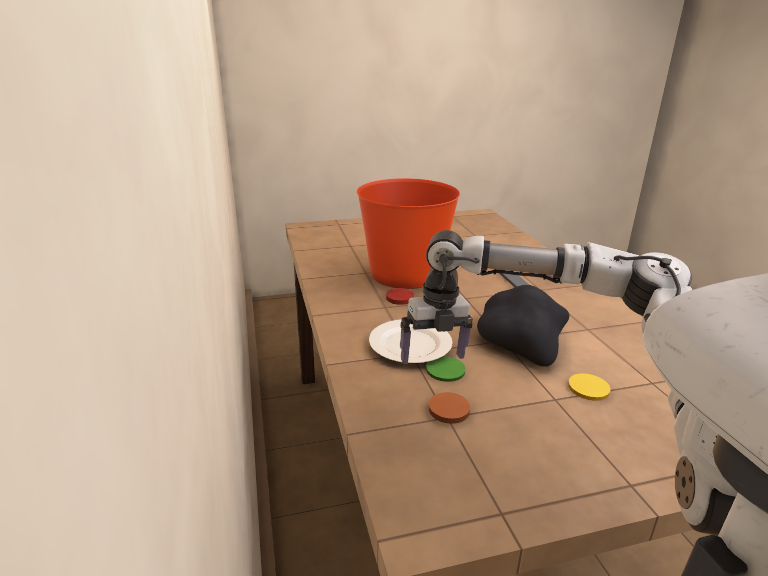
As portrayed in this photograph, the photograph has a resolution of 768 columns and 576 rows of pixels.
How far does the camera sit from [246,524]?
43.82 inches

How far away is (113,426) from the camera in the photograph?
0.242 m

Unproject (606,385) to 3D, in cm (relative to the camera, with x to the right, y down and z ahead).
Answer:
(51.9, 22.8, 123.0)

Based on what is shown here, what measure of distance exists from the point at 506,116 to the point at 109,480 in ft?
11.057

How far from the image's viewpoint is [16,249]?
16.2 cm

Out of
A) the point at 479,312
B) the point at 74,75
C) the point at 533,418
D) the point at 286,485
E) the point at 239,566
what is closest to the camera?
the point at 74,75

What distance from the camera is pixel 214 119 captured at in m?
1.579

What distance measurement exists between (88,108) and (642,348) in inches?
56.35

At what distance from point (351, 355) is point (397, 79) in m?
2.155

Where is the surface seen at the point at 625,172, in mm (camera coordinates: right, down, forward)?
(1682, -804, 3670)

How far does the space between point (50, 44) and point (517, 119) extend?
3.375 meters

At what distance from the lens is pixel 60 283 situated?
0.195 metres

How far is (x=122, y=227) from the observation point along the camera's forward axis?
11.77 inches

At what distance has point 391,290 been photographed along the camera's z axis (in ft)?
5.441

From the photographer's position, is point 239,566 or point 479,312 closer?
point 239,566

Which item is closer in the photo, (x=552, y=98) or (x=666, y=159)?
(x=552, y=98)

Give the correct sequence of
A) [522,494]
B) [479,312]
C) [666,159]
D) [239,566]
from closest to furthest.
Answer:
[239,566]
[522,494]
[479,312]
[666,159]

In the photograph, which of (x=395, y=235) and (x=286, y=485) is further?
(x=286, y=485)

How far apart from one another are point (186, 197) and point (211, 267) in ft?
0.917

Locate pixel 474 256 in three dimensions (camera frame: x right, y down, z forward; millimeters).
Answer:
(161, -56, 938)

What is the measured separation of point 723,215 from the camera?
324.8 cm

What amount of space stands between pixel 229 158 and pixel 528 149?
1864mm

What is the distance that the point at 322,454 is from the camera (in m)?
2.113
